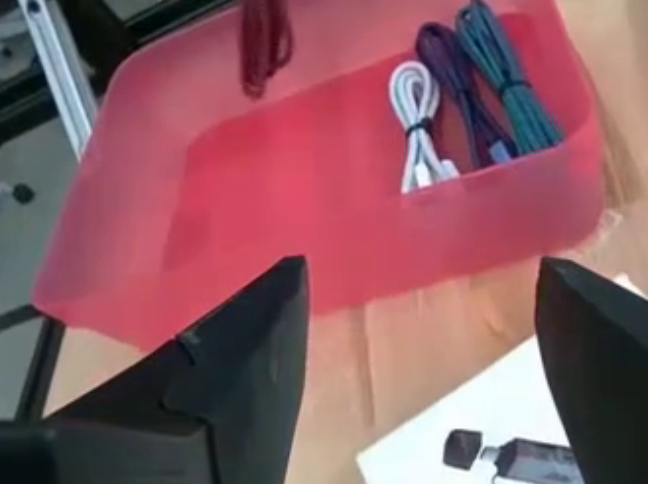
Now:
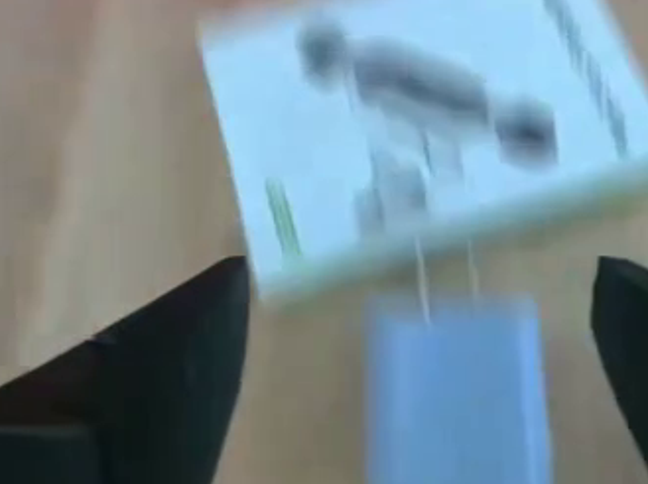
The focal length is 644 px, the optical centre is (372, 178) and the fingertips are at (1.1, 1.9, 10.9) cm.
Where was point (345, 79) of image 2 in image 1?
[482, 458]
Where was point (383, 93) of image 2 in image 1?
[522, 461]
